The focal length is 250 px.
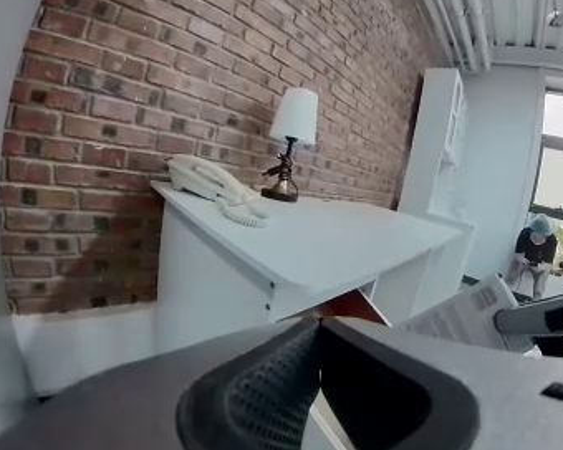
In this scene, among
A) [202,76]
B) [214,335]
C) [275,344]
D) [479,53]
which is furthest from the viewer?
[479,53]

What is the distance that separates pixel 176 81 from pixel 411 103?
5.709 feet

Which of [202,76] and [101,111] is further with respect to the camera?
[202,76]

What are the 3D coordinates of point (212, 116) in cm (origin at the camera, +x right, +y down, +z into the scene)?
(-21.6, -32.8, 71.9)

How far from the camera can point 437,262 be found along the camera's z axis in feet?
3.708

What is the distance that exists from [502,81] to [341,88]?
99.55 inches

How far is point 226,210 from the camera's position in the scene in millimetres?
474

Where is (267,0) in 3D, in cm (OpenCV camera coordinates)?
(-7.0, -76.5, 66.9)

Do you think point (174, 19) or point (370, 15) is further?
point (370, 15)

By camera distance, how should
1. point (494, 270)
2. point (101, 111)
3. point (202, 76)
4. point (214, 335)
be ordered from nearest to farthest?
point (214, 335) → point (101, 111) → point (202, 76) → point (494, 270)

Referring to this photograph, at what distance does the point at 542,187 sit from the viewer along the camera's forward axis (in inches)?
78.23

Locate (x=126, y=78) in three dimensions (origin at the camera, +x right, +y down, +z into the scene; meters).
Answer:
(-0.401, -0.356, 0.526)

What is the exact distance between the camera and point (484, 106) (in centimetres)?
207.6

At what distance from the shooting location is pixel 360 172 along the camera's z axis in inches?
54.63

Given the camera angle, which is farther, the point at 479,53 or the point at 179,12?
the point at 479,53

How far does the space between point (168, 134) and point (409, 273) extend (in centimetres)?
100.3

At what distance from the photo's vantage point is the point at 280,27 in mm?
742

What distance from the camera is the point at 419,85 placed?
166.4 cm

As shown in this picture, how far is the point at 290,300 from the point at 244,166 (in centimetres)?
61.7

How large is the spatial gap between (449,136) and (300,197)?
4.642 ft

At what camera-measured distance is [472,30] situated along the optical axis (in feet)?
5.020

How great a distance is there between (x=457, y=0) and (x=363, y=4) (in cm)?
112.4

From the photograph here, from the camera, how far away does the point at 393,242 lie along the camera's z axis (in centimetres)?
55.4
